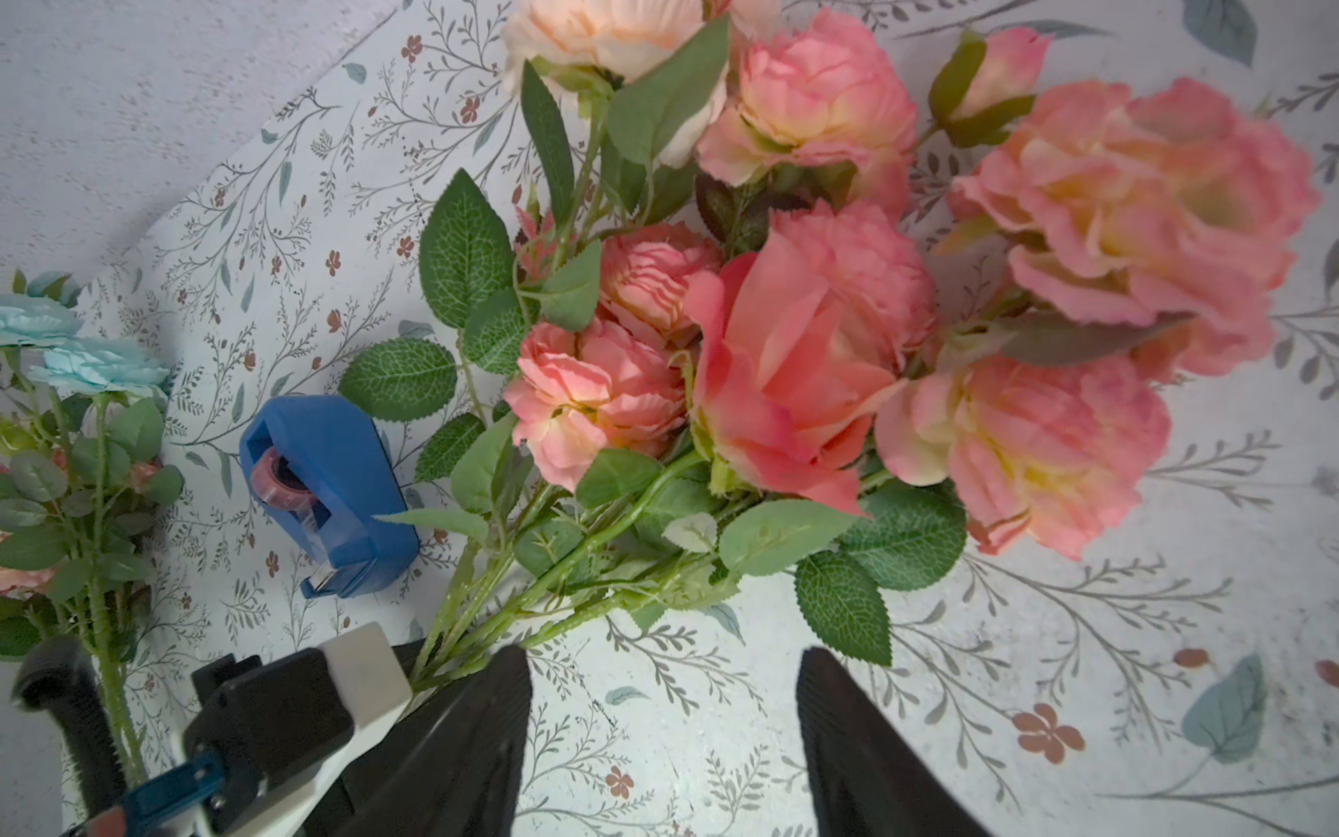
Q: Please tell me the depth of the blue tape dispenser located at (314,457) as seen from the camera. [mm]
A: about 269 mm
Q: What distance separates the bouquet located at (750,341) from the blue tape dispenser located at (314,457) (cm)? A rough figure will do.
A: about 27 cm
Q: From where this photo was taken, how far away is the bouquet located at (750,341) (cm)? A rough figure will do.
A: about 13 cm
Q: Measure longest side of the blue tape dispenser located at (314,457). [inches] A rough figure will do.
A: about 5 in
